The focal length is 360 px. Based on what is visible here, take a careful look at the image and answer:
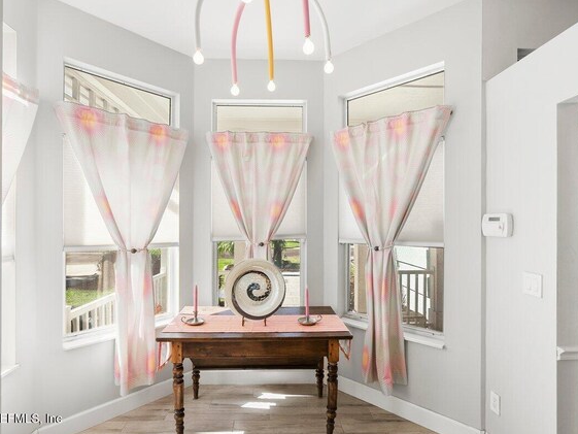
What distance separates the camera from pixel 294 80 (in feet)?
10.8

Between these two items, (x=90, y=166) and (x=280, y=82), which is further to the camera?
(x=280, y=82)

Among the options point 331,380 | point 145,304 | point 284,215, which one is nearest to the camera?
point 331,380

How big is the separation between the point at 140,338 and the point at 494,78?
3032mm

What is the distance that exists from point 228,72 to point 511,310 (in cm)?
284

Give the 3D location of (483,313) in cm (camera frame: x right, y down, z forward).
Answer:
(127, 63, 241)

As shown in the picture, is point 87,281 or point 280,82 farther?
point 280,82

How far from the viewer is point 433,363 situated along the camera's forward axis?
2.65 metres

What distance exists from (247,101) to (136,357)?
2.32 meters

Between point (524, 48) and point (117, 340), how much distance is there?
343 cm

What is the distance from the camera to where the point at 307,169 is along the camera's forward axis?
331 centimetres

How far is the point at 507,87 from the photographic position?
221cm

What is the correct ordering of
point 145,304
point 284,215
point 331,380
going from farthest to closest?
point 284,215
point 145,304
point 331,380

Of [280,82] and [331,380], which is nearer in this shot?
[331,380]

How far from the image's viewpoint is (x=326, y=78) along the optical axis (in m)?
3.32

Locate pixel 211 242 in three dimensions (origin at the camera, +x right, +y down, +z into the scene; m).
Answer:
(-0.71, 0.24, 3.28)

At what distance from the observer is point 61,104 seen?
2.40 meters

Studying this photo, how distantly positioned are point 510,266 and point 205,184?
7.90 feet

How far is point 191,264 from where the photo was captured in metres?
3.26

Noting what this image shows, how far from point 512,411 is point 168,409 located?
2.38 meters

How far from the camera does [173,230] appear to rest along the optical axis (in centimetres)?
315

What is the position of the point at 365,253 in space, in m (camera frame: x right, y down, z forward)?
(0.66, 0.31, 3.18)

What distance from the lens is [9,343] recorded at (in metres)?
2.17
